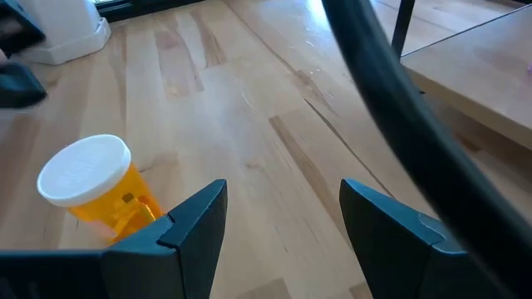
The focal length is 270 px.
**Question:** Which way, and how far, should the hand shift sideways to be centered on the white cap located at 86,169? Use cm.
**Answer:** left 10.5 cm

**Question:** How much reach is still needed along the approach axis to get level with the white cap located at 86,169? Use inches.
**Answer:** about 1.3 in

